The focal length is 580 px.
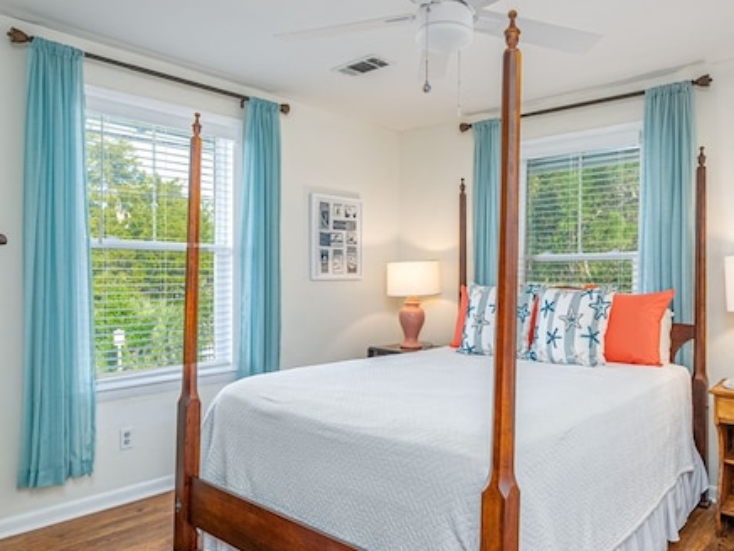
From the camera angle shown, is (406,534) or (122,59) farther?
(122,59)

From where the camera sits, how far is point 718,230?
10.6 feet

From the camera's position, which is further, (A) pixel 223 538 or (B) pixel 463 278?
(B) pixel 463 278

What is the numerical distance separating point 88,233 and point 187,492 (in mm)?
1460

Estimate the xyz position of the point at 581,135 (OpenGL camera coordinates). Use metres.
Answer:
(1.44, 0.93, -3.82)

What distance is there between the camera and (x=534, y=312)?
333 centimetres

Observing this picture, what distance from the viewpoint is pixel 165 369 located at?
139 inches

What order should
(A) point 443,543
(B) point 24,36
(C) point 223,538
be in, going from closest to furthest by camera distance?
(A) point 443,543
(C) point 223,538
(B) point 24,36

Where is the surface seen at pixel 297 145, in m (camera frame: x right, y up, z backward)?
(-0.50, 0.93, -4.18)

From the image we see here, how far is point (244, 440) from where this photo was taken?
235cm

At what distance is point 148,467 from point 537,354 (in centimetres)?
234

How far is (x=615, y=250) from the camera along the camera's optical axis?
3.70 m

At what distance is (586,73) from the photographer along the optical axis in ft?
11.3

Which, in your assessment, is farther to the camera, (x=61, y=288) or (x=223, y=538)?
(x=61, y=288)

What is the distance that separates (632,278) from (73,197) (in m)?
3.28

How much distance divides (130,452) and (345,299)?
1.85 metres

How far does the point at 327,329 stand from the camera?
4.38 metres

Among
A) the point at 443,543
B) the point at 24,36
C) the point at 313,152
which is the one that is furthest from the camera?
the point at 313,152

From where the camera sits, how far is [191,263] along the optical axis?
104 inches

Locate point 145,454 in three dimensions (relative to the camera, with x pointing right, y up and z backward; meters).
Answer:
(-1.28, -1.04, -3.41)

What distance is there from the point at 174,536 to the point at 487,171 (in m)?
3.04

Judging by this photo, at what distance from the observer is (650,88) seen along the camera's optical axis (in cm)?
341

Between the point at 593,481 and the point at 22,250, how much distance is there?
2.78 meters
